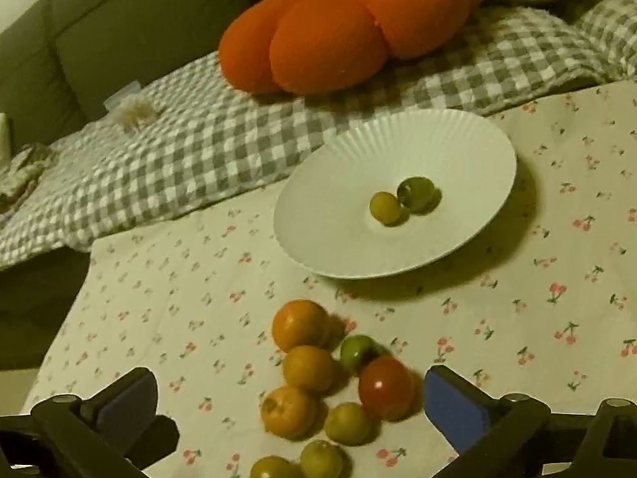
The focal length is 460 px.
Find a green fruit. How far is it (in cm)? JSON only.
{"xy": [416, 194], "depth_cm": 36.9}
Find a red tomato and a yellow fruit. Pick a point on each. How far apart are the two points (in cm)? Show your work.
Red tomato: pixel (387, 387), depth: about 25.3 cm
Yellow fruit: pixel (385, 207), depth: about 37.7 cm
Gap across the image: about 11.9 cm
Depth gap = 37.7 - 25.3 = 12.4 cm
Straight-line distance = sqrt(gap across the image^2 + depth gap^2) = sqrt(11.9^2 + 12.4^2) = 17.2 cm
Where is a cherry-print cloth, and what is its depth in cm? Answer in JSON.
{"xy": [632, 236], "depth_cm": 26.0}
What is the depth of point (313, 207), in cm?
41.0
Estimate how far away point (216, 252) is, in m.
0.483
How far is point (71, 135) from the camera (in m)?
1.085
